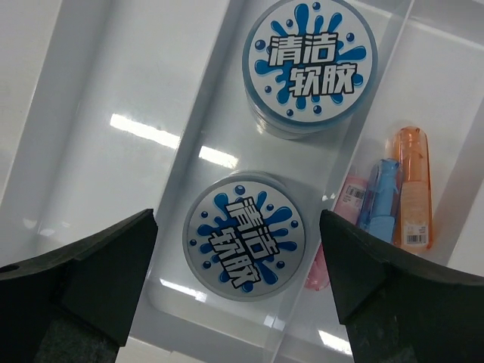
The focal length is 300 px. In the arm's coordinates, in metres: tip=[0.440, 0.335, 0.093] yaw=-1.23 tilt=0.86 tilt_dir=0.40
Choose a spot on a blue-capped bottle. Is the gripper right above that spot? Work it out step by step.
Blue-capped bottle: at (376, 219)
Spot straight below the gripper: (236, 217)
Offset right in the image ≈ 0.086 m
Offset up in the image ≈ -0.008 m
Image right, in the arm's axes = (cos(yaw), sin(yaw)) = (cos(-1.23), sin(-1.23)) = (0.334, -0.942)
Image up, in the arm's axes = (-sin(yaw), cos(yaw)) = (0.942, 0.334)
Move = offset right * image right + offset up * image up = 0.086 * (0.334, -0.942) + (-0.008) * (0.942, 0.334) = (0.021, -0.084) m
Target = tip + move = (0.440, 0.335) + (0.021, -0.084) = (0.461, 0.251) m
Distance to move = sqrt(0.021^2 + (-0.084)^2) = 0.087 m
Lined up (within 0.02 m)? 0.087 >= 0.02, so no
